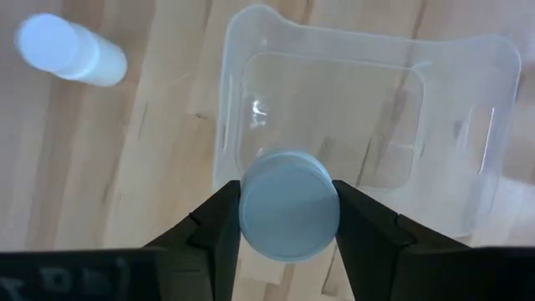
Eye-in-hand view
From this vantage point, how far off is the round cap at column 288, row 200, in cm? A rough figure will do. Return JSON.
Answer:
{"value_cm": 9}
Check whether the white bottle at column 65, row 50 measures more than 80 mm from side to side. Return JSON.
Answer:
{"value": false}
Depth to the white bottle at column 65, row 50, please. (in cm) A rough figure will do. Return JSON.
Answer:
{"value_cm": 17}
